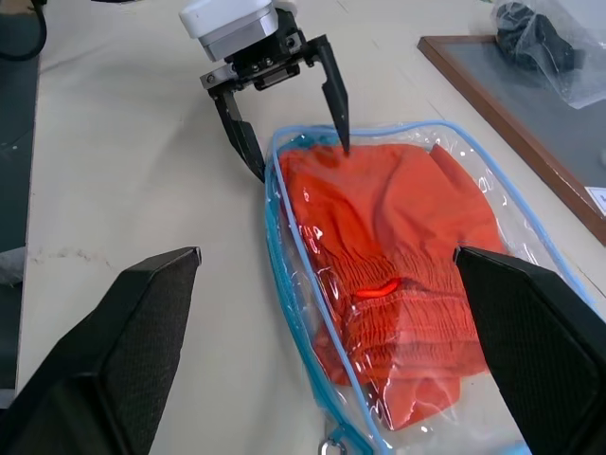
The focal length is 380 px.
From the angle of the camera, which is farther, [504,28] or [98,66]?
[504,28]

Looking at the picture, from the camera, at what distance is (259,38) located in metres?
0.210

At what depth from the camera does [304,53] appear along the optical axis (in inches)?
9.76

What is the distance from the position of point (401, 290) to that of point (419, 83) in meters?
0.335

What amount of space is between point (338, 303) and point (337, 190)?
84 mm

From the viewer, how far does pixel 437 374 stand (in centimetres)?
20.4

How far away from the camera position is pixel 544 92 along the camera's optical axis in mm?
469

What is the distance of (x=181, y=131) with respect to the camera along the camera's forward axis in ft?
1.119

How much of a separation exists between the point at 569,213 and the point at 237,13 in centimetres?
34.0

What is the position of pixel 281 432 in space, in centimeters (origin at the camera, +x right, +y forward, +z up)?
(-0.9, 20.1, -11.1)

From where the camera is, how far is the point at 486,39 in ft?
1.806

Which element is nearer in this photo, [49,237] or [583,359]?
[583,359]

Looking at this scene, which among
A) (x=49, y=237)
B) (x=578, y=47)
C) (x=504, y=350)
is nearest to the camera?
(x=504, y=350)

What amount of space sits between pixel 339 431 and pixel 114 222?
0.207m

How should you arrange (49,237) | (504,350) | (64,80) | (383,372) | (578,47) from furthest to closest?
1. (578,47)
2. (64,80)
3. (49,237)
4. (383,372)
5. (504,350)

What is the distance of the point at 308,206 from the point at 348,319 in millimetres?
81

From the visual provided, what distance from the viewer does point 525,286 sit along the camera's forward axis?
7.2 cm

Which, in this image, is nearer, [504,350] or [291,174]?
[504,350]

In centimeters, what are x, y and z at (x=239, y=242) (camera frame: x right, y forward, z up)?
(-4.2, 27.3, -1.1)

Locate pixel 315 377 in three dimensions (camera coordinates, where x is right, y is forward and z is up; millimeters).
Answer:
(10, 211, -85)

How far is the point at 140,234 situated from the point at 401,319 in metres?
0.187

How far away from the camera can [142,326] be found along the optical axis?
0.067 metres

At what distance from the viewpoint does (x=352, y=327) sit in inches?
8.21
